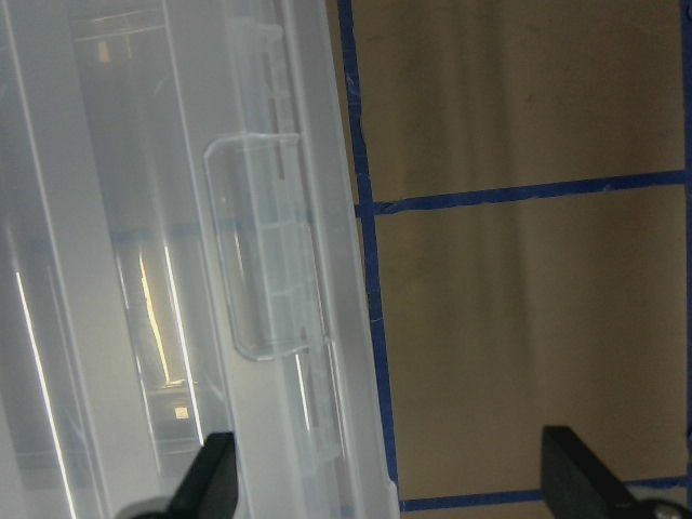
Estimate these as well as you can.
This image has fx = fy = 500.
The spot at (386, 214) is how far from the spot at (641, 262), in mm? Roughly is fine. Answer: 195
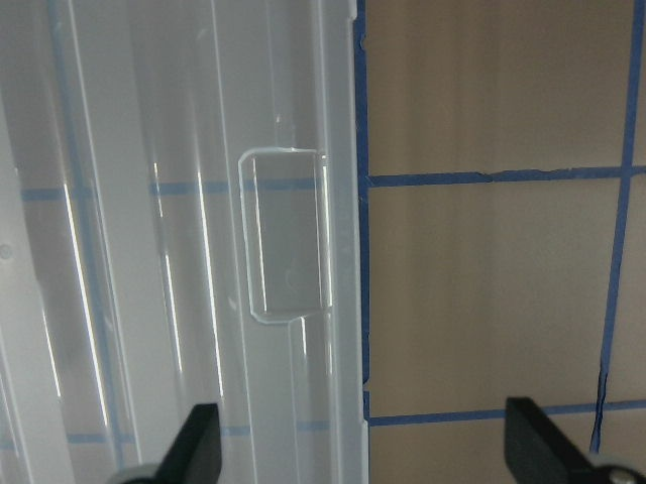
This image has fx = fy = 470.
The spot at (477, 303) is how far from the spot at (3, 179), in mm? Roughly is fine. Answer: 436
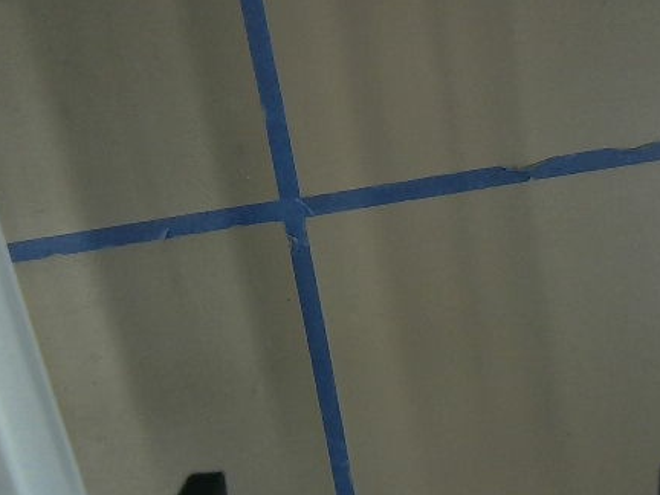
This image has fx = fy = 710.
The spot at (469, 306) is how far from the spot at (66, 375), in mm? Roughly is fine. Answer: 207
